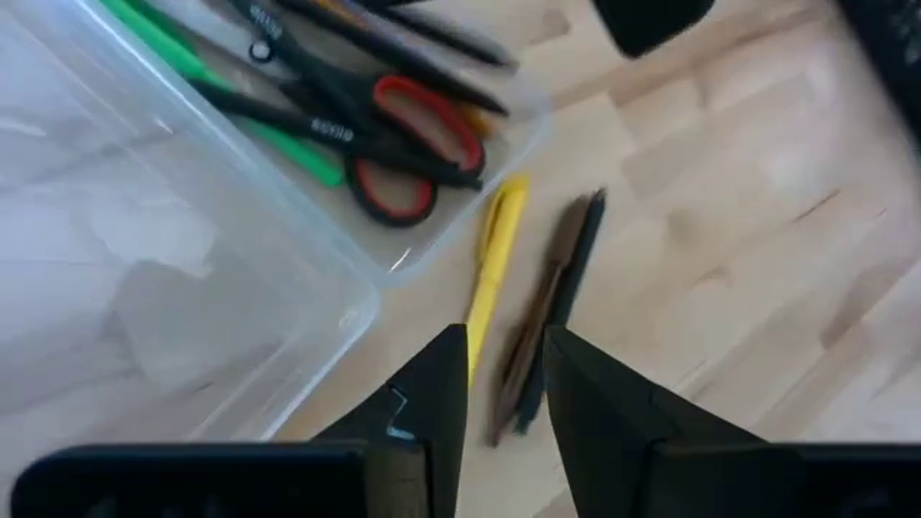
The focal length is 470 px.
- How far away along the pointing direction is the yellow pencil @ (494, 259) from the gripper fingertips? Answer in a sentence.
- Moving straight along its axis, the tool tip reaches the level of the yellow pencil @ (494, 259) after 12.7 cm.
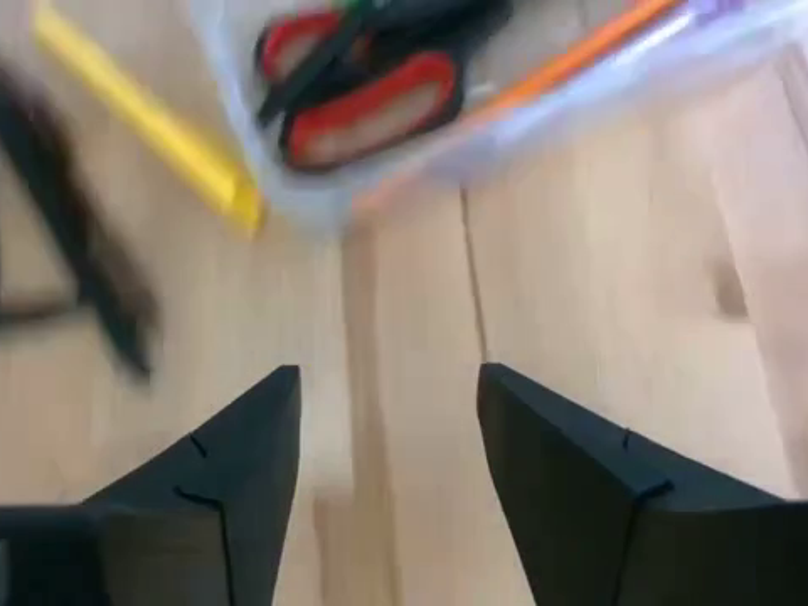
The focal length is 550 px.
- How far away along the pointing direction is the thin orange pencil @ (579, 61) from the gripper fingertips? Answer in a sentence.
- Moving straight along its axis, the tool tip reaches the level of the thin orange pencil @ (579, 61) after 12.0 cm.
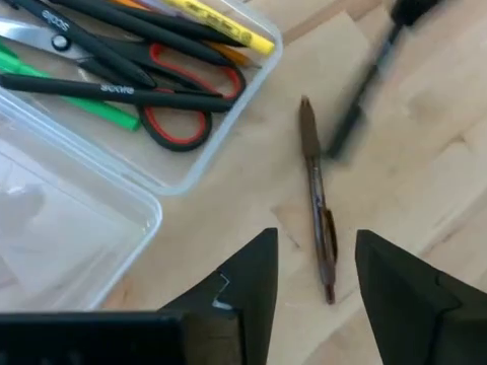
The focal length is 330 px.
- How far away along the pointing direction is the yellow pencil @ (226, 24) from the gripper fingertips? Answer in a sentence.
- Moving straight along its axis, the tool tip reaches the level of the yellow pencil @ (226, 24) after 13.2 cm.
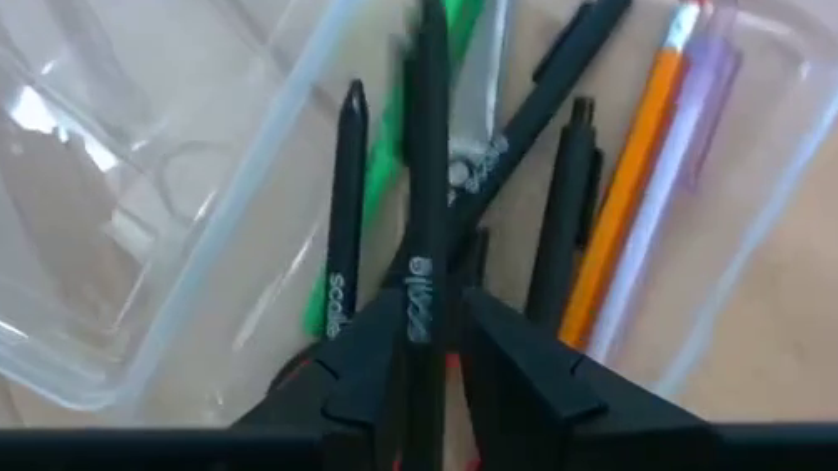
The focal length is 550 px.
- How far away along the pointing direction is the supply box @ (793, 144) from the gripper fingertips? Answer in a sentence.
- Moving straight along its axis, the tool tip reaches the level of the supply box @ (793, 144) after 4.6 cm.
